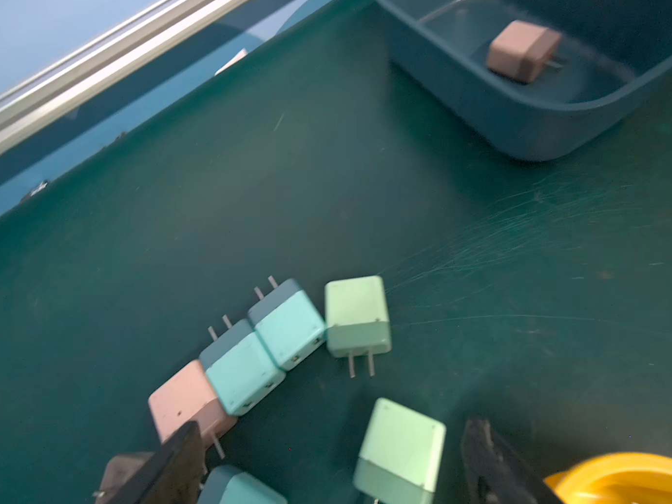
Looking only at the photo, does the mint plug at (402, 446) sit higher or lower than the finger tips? The mint plug at (402, 446) is lower in the photo.
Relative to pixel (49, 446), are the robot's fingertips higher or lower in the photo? In the photo, the robot's fingertips appear higher than pixel (49, 446).
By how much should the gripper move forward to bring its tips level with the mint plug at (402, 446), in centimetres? Close to 4.5 centimetres.
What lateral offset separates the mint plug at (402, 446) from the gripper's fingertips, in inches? About 1.4 inches to the right, I think.
